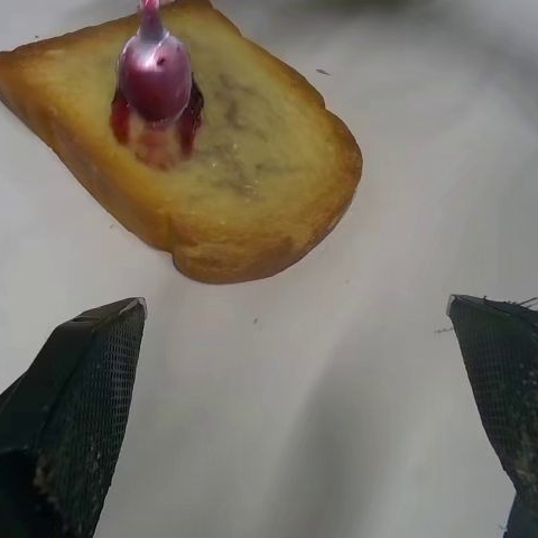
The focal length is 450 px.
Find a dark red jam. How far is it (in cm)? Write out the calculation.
Location: (148, 145)
Edges: (114, 134), (201, 121)
Apparent size = sqrt((201 - 114)^2 + (134 - 121)^2) = 88 px
Actual size: about 3.4 cm
Depth = focal length * actual size / apparent size = 450 * 3.4 / 88 = 17.4 cm
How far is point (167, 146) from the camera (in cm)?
16.4
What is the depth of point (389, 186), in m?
0.204
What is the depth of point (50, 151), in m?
0.175
